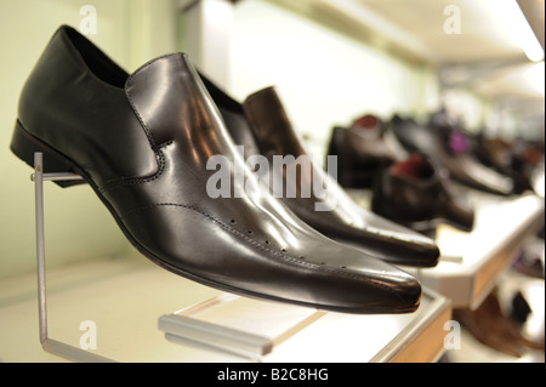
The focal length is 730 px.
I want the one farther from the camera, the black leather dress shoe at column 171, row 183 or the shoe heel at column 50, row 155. The shoe heel
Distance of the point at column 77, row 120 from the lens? 0.493 m
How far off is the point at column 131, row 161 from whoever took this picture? 0.465 m
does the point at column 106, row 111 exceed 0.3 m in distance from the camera Yes
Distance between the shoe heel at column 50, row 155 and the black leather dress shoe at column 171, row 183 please 0.122 m
